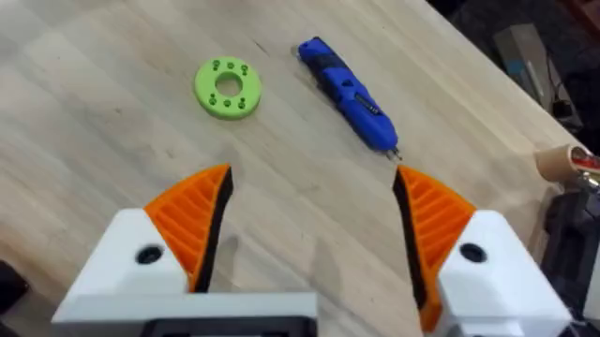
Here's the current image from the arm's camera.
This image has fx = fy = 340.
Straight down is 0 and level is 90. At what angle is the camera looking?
about 21 deg
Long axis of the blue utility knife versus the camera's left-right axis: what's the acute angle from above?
about 50 deg
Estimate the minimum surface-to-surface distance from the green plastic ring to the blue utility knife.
about 7.5 cm
